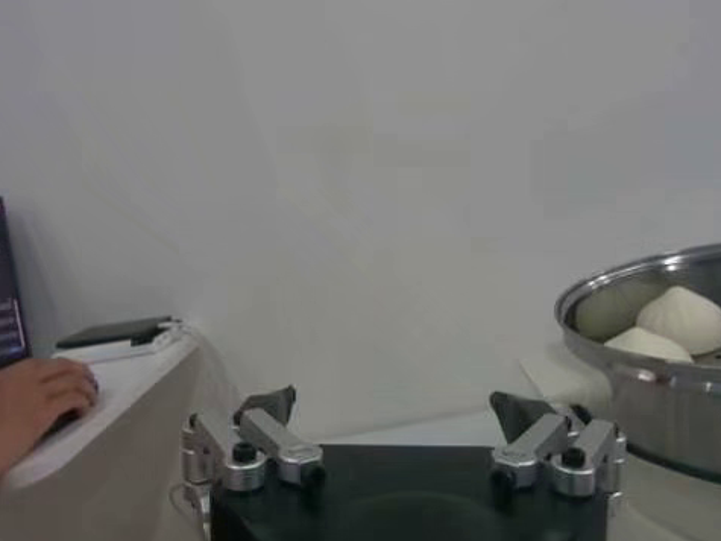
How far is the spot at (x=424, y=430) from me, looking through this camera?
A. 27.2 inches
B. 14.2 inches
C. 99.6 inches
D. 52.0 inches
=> A.
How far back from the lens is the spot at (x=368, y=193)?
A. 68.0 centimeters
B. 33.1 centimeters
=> A.
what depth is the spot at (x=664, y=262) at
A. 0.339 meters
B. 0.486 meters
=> B.
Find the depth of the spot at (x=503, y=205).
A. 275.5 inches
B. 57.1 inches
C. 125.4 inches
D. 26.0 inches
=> D.
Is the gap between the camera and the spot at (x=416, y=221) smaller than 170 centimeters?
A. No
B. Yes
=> B.
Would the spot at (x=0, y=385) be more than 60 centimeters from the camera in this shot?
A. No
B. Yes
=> A.
